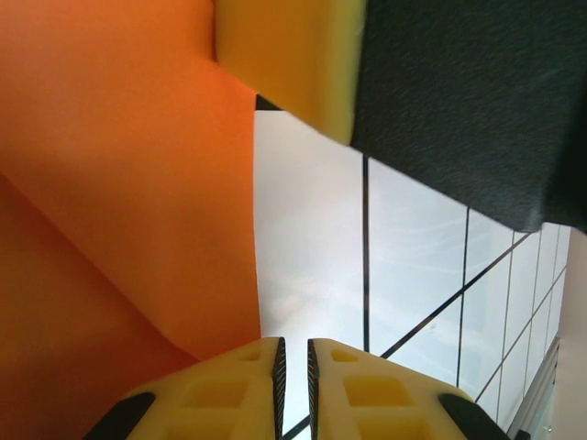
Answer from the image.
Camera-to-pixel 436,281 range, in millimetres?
182 millimetres
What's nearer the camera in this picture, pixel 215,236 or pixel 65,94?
pixel 65,94
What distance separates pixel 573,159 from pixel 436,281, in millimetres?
145 millimetres
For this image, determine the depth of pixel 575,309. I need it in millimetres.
520 millimetres
